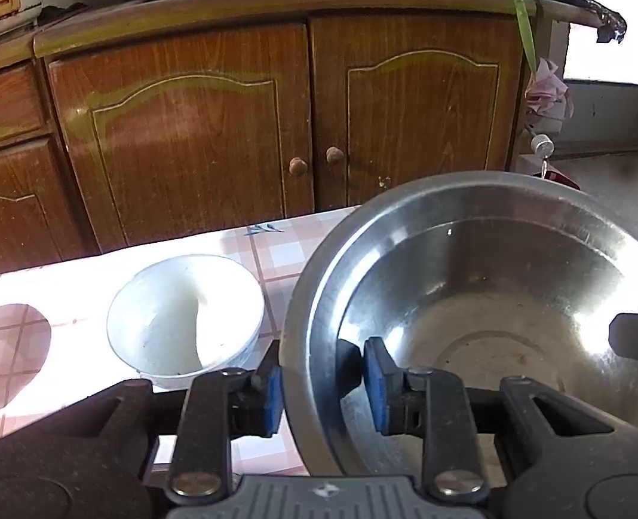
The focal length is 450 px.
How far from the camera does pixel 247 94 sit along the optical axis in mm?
586

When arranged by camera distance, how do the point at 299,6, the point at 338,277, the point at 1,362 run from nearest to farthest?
the point at 338,277 < the point at 1,362 < the point at 299,6

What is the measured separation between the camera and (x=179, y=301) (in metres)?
0.382

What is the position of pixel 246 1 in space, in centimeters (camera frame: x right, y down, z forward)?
(-9.6, -33.3, 50.2)

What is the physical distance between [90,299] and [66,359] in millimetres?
81

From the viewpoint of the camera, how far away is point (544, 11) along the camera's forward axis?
1.953 ft

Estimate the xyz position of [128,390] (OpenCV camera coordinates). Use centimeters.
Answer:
(-4.2, 2.9, 8.8)

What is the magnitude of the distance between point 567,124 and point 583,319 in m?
1.751

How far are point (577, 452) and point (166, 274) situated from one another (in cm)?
36.0

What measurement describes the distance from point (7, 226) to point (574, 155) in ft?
6.261

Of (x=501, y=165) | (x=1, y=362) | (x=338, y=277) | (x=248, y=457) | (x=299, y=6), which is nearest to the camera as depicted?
(x=338, y=277)

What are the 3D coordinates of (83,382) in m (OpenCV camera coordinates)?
(-0.209, 0.110, 0.345)

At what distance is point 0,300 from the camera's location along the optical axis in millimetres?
420

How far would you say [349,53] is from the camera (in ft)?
1.916

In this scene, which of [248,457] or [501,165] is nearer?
[248,457]

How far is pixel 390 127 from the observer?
67.1 cm

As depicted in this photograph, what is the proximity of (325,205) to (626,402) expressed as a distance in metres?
0.619

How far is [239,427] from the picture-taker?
0.334ft

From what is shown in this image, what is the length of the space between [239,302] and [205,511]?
31.2cm

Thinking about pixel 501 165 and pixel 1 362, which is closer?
pixel 1 362

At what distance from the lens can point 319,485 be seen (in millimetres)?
61

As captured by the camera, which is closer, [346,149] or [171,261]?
[171,261]

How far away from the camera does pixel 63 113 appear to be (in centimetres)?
52.9
